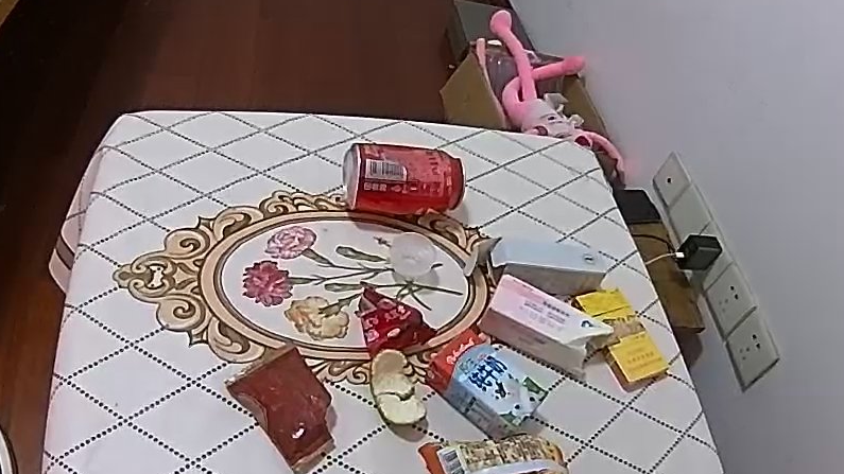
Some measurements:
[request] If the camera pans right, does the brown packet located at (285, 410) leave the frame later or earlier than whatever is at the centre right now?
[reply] Earlier
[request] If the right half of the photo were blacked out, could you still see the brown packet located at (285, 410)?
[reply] Yes
